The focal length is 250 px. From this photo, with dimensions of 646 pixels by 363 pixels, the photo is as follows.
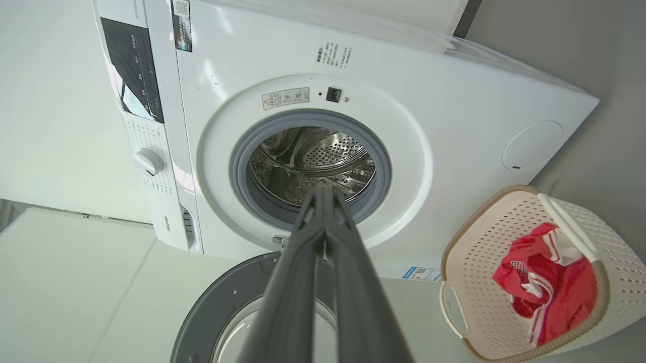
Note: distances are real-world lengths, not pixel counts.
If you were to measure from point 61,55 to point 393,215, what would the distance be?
1.483 m

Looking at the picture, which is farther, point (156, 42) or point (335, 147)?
point (335, 147)

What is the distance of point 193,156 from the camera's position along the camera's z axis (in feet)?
1.580

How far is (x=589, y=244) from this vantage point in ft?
0.980

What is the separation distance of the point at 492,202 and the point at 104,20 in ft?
2.340

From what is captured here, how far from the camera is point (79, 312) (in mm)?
1102

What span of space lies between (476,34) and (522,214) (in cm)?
66.0

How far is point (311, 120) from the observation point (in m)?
0.452

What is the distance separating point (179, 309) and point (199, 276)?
0.569ft

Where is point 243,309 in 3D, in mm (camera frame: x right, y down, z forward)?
(-176, 298, 564)

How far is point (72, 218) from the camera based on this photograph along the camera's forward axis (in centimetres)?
158.4

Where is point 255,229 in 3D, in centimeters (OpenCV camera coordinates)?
(-16.8, 13.1, 64.8)

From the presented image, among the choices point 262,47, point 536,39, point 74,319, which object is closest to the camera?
point 262,47

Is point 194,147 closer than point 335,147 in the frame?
Yes

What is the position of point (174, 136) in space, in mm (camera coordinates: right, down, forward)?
(-268, -78, 458)

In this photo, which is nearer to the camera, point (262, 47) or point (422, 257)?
point (262, 47)

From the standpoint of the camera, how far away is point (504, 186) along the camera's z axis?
52.6 cm

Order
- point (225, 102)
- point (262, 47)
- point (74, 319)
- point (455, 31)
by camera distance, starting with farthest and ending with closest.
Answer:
point (74, 319) → point (455, 31) → point (225, 102) → point (262, 47)

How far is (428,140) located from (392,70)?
15.0 cm

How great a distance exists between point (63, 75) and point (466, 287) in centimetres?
172.6

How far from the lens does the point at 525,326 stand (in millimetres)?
481

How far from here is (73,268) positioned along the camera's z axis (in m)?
1.272

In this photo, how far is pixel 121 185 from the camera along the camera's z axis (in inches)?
58.31
